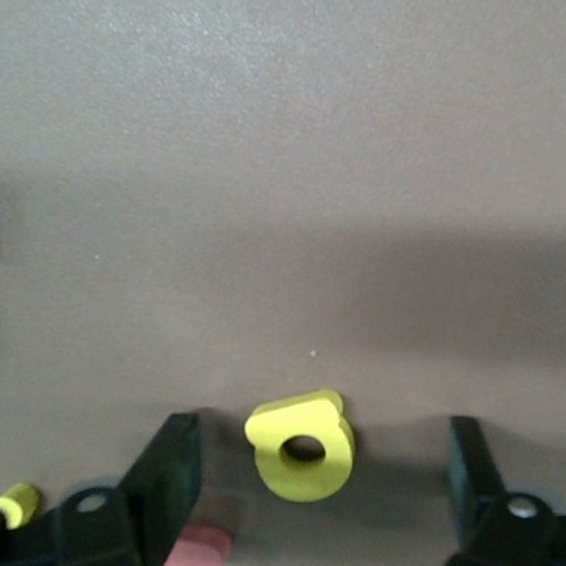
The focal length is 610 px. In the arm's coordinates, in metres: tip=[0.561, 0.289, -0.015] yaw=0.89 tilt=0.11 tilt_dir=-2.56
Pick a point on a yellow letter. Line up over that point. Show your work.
Yellow letter: at (304, 446)
Going straight down, the gripper lands at: (325, 445)
Gap right in the picture ≈ -0.004 m
Gap up in the picture ≈ 0.003 m
Picture right, in the arm's axes = (cos(yaw), sin(yaw)) = (cos(0.89), sin(0.89)) = (0.629, 0.777)
Picture up, in the arm's axes = (-sin(yaw), cos(yaw)) = (-0.777, 0.629)
Move = gap right × picture right + gap up × picture up = -0.004 × (0.629, 0.777) + 0.003 × (-0.777, 0.629) = (-0.005, -0.001) m
New position = tip + move = (0.561, 0.289) + (-0.005, -0.001) = (0.556, 0.288) m
Distance to move = √((-0.005)² + (-0.001)²) = 0.005 m
Lined up already (within 0.02 m)? 0.005 < 0.02, so yes
